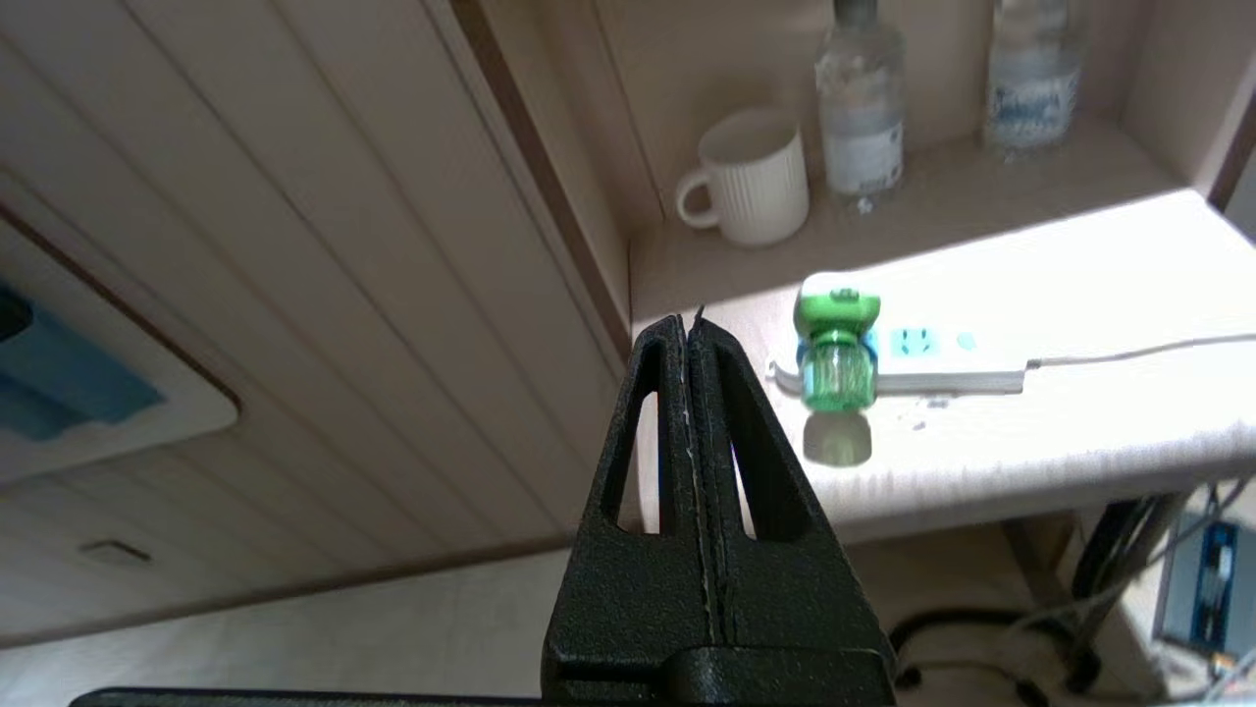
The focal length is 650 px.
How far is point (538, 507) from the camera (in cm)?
124.6
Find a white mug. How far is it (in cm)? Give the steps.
Position in the image: (752, 173)
Endpoints: (732, 114), (747, 245)
Size in the image = sqrt((747 - 732)^2 + (245 - 114)^2) = 132 px
Real size ≈ 12.0 cm
Distance = focal length * real size / size in the image = 650 * 12.0 / 132 = 59.1 cm
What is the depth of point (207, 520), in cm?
131.2
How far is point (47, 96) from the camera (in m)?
0.639
